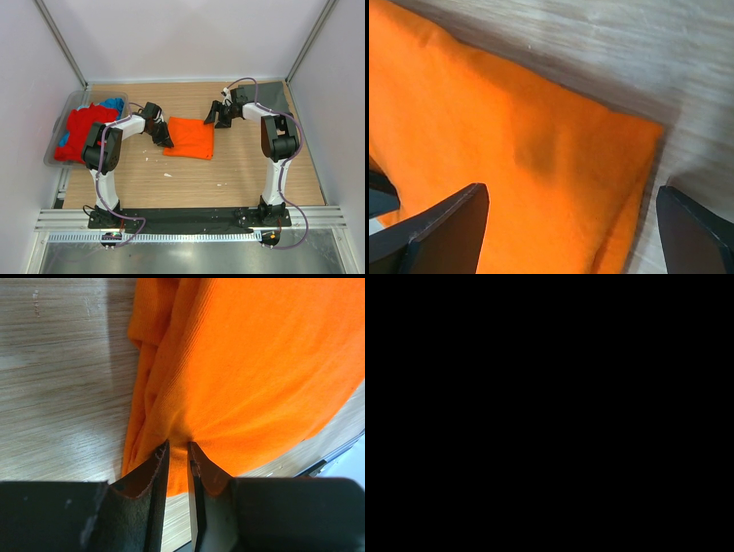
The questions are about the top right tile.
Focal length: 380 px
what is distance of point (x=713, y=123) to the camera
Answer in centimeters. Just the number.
12.5
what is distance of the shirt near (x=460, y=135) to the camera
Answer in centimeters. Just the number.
19.1
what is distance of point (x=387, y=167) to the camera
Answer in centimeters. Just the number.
27.2
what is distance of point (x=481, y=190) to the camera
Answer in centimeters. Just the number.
14.0
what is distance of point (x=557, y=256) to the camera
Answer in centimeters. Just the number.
17.2
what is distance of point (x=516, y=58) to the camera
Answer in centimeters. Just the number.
18.0
